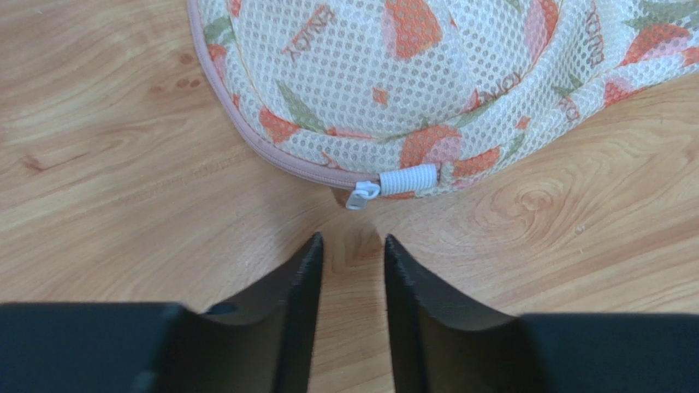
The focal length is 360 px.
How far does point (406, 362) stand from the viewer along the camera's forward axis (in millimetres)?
91

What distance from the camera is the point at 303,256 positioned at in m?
0.12

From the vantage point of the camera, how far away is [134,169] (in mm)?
152

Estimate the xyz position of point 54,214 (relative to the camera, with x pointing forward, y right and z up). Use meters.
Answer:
(0.150, -0.128, -0.006)

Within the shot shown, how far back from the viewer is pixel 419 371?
74 mm

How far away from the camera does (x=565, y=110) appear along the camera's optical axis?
13.9 centimetres

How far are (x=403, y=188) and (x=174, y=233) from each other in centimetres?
10.1

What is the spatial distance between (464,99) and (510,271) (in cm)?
8.5

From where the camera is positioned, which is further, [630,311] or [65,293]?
[630,311]

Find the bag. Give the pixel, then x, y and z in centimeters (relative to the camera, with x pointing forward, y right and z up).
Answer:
(410, 74), at (12.7, 2.0, 4.5)

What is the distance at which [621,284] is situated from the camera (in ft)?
0.55

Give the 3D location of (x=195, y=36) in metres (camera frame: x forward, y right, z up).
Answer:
(0.149, -0.068, 0.069)

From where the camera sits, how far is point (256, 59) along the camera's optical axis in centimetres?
13.6

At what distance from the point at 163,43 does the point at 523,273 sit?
7.60 inches

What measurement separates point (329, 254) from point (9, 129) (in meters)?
0.15

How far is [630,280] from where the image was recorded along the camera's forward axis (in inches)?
6.62

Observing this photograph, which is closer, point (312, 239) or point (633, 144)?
point (312, 239)

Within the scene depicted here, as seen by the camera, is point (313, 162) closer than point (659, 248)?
Yes
